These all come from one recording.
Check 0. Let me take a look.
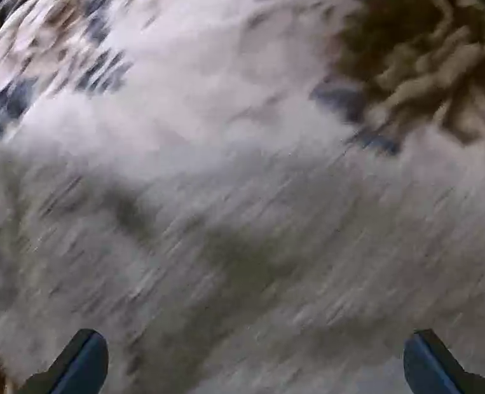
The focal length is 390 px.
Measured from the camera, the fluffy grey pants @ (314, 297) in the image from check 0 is 19 centimeters away.
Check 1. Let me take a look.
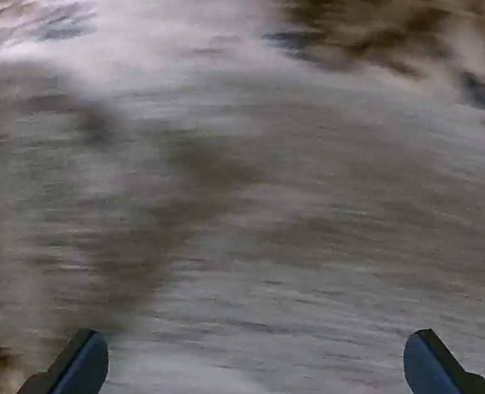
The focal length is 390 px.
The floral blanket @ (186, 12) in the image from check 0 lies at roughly 34 centimeters from the camera.
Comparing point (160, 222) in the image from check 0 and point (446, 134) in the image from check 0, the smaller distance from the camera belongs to point (160, 222) in the image from check 0.
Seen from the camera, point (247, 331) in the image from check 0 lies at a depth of 20 centimeters.
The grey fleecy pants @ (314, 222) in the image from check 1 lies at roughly 21 centimeters from the camera.
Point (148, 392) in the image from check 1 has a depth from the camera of 21 centimeters.
